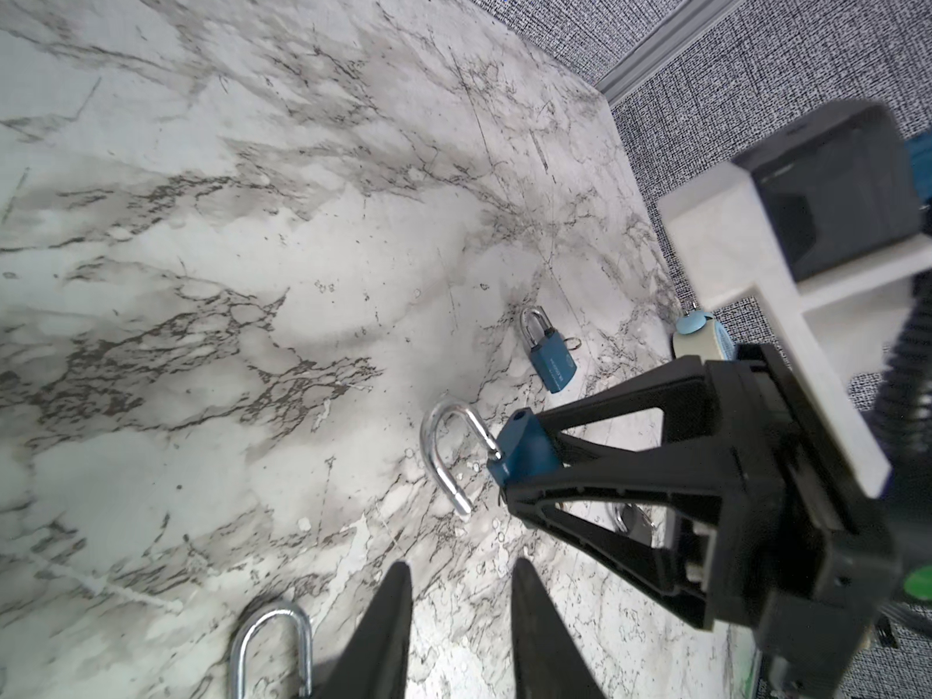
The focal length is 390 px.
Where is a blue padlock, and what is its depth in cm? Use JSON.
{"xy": [549, 355], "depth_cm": 29.2}
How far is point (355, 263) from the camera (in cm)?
21.2
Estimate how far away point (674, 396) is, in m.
0.160
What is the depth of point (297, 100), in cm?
21.5
